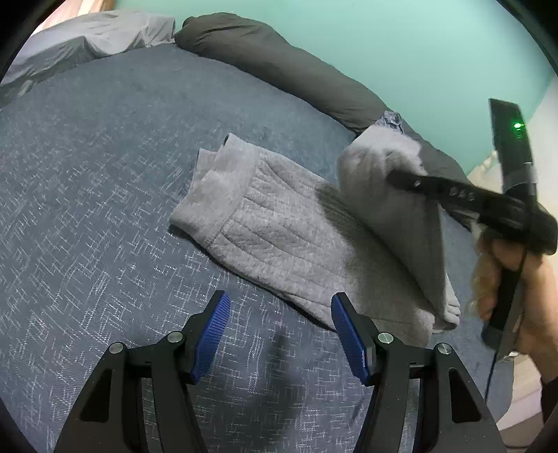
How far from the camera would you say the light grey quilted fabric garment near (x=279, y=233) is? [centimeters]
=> 19.2 cm.
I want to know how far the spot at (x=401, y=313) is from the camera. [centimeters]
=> 23.4 cm.
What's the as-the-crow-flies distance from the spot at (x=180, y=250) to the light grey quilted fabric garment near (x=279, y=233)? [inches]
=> 3.5 in.
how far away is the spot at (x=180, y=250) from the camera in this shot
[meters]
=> 0.172 m.
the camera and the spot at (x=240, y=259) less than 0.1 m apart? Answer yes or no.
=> No.
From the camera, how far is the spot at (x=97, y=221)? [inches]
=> 5.6 in.
